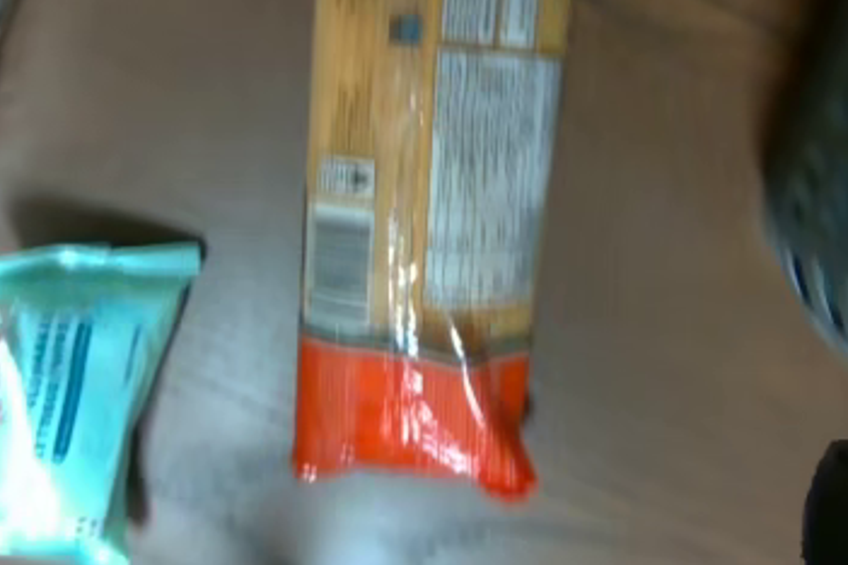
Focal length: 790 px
Gripper needs to go left or right to reach the PanTree pouch near (76, 303)?
A: right
B: left
B

camera to the PanTree pouch near (76, 303) distance pls
A: 917mm
B: 267mm
C: 495mm
D: 1699mm
B

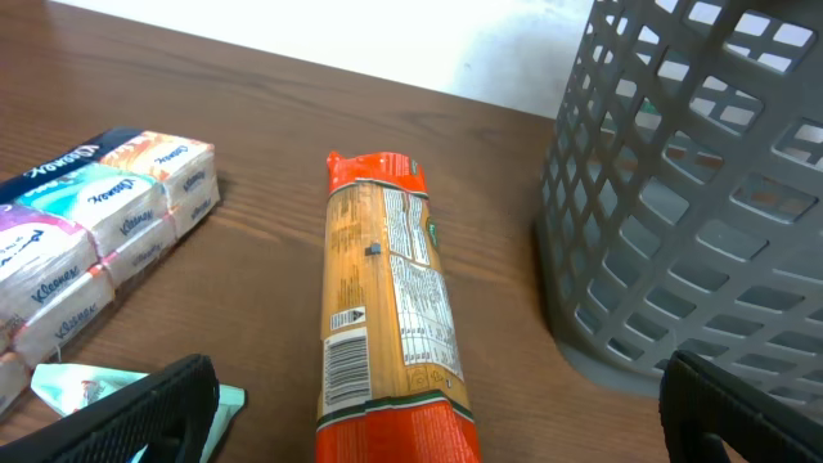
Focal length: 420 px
Gripper needs to go left or right to reach the PanTree pouch near (70, 386)?
A: left
B: right
A

camera to the PanTree pouch near (70, 386) distance pls
A: 360mm
B: 41mm
C: 84mm
D: 174mm
D

